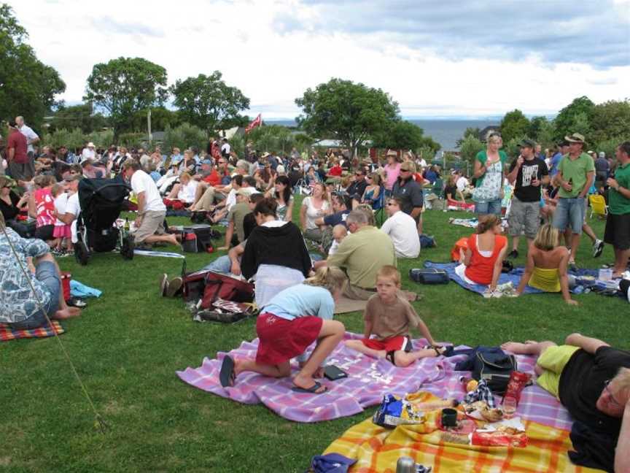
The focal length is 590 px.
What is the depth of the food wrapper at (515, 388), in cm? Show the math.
Edge pixels: (526, 372), (515, 405)
Actual size across the view ~ 25.6 cm
Size in pixels = sqrt((526 - 515)**2 + (405 - 372)**2) = 35 px
Distance = focal length * actual size / size in pixels = 590 * 25.6 / 35 = 431.5 cm
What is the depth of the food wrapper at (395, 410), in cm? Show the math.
Edge pixels: (373, 416), (423, 416)
Actual size across the view ~ 34.6 cm
Size in pixels = 423 - 373 = 50 px
Distance = focal length * actual size / size in pixels = 590 * 34.6 / 50 = 408.3 cm
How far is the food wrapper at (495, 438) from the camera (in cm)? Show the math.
Edge pixels: (470, 438), (527, 439)
Actual size across the view ~ 36.9 cm
Size in pixels = sqrt((527 - 470)**2 + (439 - 438)**2) = 57 px
Distance = focal length * actual size / size in pixels = 590 * 36.9 / 57 = 381.9 cm
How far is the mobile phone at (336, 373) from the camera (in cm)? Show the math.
Edge pixels: (323, 374), (347, 374)
Actual size across the view ~ 20.6 cm
Size in pixels = 347 - 323 = 24 px
Distance = focal length * actual size / size in pixels = 590 * 20.6 / 24 = 506.4 cm
